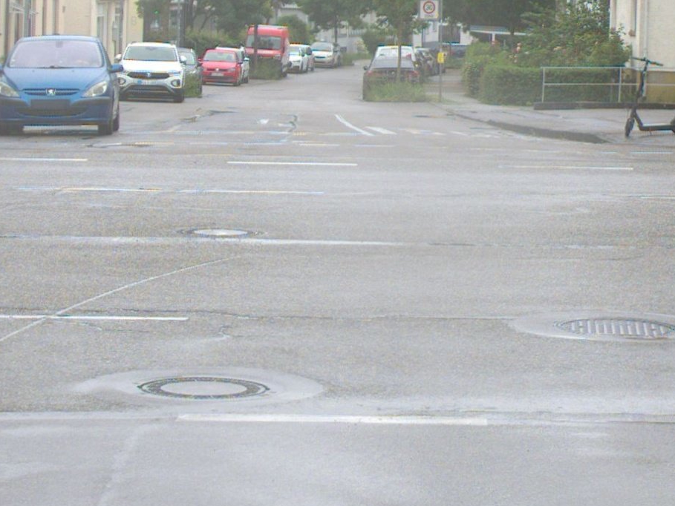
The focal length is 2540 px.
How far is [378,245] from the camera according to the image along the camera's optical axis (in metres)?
20.4

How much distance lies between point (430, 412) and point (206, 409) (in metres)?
1.15

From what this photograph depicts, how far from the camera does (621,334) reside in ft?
52.0

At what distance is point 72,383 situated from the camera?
13.6 metres

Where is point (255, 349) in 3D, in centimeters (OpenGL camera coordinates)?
(-48, -56, -1491)

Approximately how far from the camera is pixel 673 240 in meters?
21.1

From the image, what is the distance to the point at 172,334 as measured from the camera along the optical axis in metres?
15.4

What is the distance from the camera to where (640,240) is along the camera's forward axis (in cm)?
2103

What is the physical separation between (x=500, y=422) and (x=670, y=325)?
3792 mm

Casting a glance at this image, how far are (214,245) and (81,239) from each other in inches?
42.8

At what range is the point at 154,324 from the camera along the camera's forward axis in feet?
51.6

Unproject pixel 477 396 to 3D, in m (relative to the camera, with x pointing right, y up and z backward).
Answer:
(0.74, -0.75, -13.46)

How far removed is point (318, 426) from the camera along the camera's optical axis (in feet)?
40.9

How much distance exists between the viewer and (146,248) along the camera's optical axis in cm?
1988

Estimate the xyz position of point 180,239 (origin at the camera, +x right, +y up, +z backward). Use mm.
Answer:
(-1281, 110, -20718)

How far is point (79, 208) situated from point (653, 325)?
26.3ft

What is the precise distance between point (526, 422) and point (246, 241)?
811 centimetres
